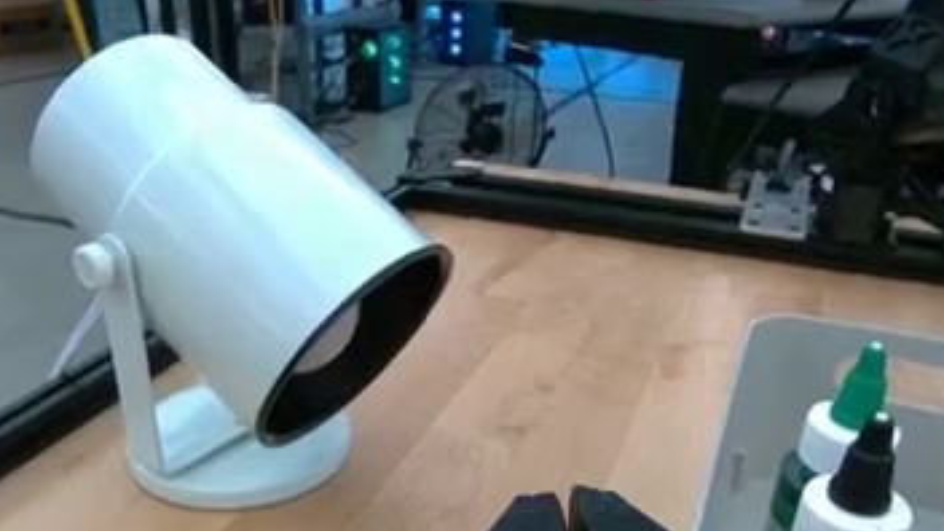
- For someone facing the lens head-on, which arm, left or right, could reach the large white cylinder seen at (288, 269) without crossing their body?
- right
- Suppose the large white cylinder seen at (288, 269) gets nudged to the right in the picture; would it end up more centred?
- yes
